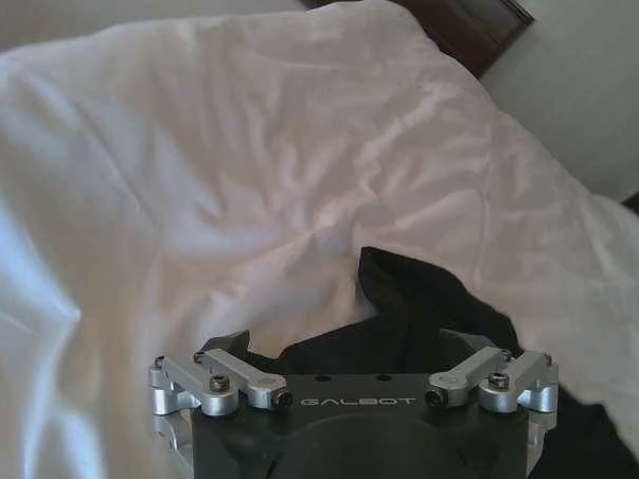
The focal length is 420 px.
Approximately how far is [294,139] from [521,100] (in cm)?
310.9

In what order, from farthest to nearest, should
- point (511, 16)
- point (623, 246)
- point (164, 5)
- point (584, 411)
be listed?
1. point (511, 16)
2. point (623, 246)
3. point (164, 5)
4. point (584, 411)

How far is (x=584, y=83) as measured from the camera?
9.365ft

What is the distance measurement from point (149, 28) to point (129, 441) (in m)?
0.345

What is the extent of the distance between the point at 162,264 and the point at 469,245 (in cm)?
40.5

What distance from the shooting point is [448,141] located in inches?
30.55

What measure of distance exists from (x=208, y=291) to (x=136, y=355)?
6.8 cm

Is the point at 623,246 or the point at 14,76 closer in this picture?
the point at 14,76

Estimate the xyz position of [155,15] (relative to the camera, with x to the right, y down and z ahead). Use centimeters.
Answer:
(-31.4, -42.9, 80.0)

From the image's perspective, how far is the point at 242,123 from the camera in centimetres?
40.9

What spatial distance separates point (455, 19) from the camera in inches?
99.38

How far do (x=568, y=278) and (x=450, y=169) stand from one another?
0.276m

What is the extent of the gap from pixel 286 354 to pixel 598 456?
1.256 ft

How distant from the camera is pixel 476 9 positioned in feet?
8.096

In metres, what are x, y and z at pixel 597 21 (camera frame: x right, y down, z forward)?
(1.785, -1.401, 2.670)

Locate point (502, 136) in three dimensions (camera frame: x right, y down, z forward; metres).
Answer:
(0.481, -0.271, 1.093)

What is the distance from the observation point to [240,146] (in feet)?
1.285

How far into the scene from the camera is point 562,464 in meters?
0.394

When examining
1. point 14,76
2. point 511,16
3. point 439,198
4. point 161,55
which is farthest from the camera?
point 511,16

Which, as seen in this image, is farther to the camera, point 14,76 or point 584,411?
point 584,411

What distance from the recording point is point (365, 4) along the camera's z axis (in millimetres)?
1070

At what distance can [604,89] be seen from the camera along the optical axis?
9.306ft
